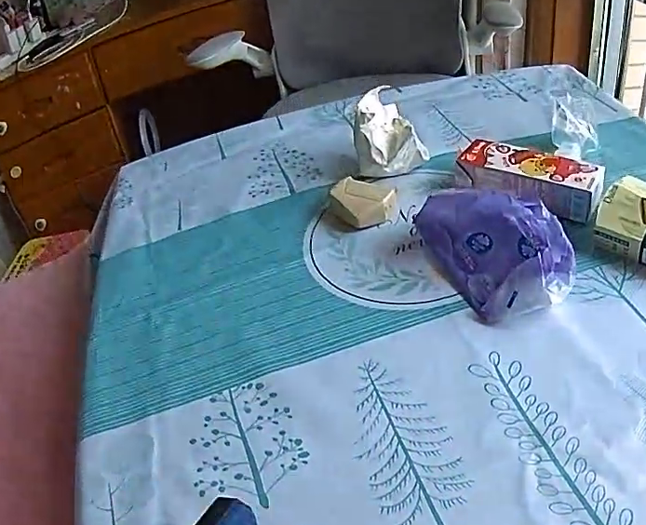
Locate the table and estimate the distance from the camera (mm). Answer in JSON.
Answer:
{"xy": [445, 423], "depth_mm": 365}

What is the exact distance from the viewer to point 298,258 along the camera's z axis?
528mm

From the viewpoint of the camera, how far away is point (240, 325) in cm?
47.8

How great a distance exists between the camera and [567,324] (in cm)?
40.7

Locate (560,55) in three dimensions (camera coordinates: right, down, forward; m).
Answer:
(0.506, -0.489, 1.166)

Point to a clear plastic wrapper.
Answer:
(573, 123)

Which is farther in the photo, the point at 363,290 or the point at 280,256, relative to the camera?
the point at 280,256

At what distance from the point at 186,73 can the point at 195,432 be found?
1.089 meters

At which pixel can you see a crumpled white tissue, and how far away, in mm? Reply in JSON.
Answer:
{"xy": [384, 133], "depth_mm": 575}

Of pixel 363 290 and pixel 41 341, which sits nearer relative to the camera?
pixel 363 290

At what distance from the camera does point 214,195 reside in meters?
0.644

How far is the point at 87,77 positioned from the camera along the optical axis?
124.6 centimetres

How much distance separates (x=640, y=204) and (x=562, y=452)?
239 mm

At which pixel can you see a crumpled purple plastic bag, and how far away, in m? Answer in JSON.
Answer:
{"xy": [495, 254], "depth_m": 0.429}

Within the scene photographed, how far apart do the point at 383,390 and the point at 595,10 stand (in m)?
1.085

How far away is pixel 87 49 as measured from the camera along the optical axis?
1.205 m

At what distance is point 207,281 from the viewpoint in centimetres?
53.0

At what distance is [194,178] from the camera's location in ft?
2.256

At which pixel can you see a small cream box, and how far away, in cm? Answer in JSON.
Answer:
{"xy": [362, 201], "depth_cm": 53.7}

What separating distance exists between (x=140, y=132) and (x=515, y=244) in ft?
3.995

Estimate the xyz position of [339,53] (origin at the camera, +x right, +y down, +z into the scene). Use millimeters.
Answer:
(16, -471, 1241)

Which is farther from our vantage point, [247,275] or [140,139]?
[140,139]
